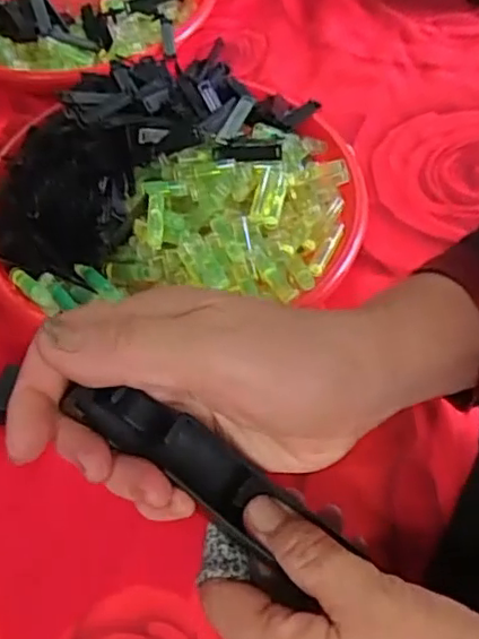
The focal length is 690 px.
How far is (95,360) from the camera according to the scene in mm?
225

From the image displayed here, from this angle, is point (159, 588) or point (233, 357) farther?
point (159, 588)

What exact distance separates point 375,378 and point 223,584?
0.321 ft

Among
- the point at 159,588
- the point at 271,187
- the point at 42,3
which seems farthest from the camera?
the point at 42,3

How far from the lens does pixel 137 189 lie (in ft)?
1.469

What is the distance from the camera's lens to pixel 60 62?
0.543m

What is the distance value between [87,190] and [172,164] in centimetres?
6.2

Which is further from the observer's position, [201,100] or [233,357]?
[201,100]

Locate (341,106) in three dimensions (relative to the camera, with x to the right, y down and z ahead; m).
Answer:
(0.078, -0.164, 0.564)

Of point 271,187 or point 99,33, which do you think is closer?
point 271,187

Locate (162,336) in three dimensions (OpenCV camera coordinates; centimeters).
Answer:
(-2.6, 0.6, 22.6)

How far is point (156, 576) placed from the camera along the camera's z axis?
34.1 cm

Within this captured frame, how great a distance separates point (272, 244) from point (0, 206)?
0.582 feet

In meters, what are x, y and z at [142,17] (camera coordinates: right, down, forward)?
(-0.080, -0.245, 0.583)

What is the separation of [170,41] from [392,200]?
0.756 feet

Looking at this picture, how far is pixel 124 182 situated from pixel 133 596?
0.253 meters

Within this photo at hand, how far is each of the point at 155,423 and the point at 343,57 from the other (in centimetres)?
44.9

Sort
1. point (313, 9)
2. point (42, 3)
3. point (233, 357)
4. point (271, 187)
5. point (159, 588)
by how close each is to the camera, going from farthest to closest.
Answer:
1. point (313, 9)
2. point (42, 3)
3. point (271, 187)
4. point (159, 588)
5. point (233, 357)

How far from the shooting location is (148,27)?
1.889 feet

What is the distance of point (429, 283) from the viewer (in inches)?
10.96

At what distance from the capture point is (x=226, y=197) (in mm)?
444

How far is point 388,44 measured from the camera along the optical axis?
61.3 cm

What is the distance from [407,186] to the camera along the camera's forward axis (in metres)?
0.512
